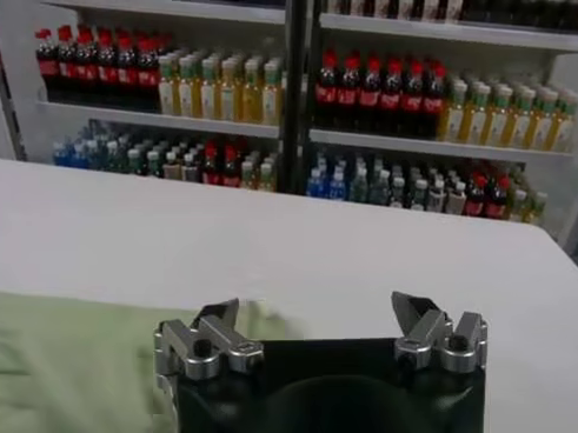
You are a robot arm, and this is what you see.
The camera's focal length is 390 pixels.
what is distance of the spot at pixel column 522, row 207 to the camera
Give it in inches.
About 52.8 in.
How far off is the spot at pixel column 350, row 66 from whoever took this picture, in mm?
About 1282 mm.
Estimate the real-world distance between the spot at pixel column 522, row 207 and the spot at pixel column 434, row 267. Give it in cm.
About 105.3 cm.
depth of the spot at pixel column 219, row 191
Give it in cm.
About 67.5 cm.
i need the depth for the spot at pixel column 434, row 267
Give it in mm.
About 508 mm.
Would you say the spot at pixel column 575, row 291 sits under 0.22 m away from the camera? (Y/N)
N.
